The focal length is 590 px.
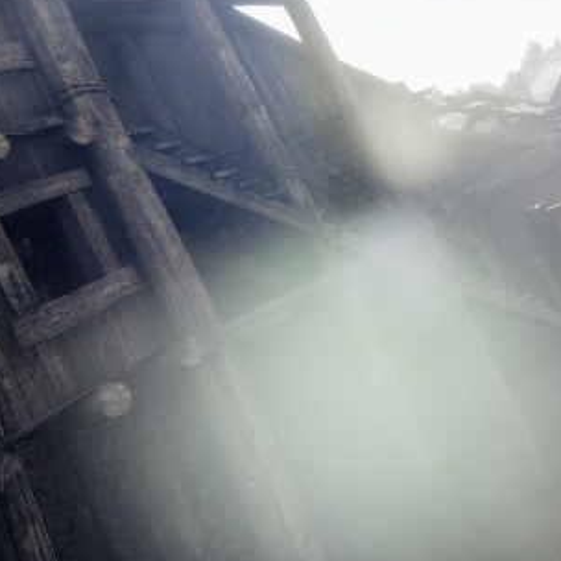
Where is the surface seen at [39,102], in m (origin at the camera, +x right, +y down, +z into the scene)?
(-2.67, -2.08, 7.20)

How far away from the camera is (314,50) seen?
33.1 feet

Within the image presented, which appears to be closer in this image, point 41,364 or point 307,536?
point 41,364

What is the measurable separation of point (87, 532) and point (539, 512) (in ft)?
23.8

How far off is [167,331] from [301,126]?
6073 millimetres

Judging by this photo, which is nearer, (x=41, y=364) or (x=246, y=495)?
(x=41, y=364)

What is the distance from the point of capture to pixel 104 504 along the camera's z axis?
1023 cm

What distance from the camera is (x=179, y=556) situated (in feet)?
28.9

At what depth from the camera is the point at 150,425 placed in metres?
8.91

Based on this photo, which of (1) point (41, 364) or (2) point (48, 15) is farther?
(2) point (48, 15)

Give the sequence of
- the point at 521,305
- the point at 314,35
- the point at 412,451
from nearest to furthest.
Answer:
the point at 412,451 < the point at 314,35 < the point at 521,305

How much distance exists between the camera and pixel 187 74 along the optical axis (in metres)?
11.0

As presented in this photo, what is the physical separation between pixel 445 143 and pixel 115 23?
11423 millimetres

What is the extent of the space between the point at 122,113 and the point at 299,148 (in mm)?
3532

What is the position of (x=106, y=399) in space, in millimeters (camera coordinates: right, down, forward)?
(-1543, 1047, 6207)

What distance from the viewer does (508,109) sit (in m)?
17.1

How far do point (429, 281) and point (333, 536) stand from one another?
4323 mm

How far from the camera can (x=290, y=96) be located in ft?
40.8

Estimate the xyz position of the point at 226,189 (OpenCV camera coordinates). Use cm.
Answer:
(-67, -125, 807)

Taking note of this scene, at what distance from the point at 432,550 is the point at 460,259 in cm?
660

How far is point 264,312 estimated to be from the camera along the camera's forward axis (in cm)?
777

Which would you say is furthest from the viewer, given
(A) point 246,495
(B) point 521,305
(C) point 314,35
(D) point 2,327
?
(B) point 521,305

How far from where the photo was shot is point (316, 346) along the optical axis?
1097 cm
